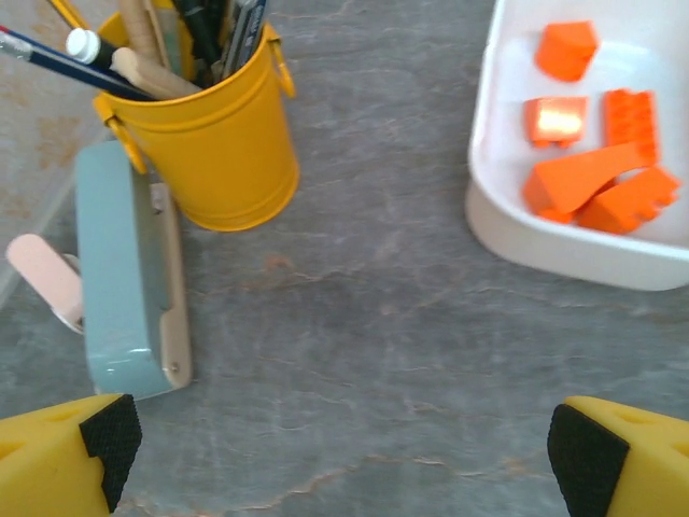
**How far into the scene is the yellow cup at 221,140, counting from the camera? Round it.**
22 centimeters

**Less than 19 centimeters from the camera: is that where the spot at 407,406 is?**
no

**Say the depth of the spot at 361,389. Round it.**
24 centimeters

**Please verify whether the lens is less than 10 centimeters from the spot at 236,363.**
no

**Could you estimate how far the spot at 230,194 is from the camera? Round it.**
26 centimeters

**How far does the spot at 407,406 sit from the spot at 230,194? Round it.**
16 centimeters

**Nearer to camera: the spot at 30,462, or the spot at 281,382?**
the spot at 30,462

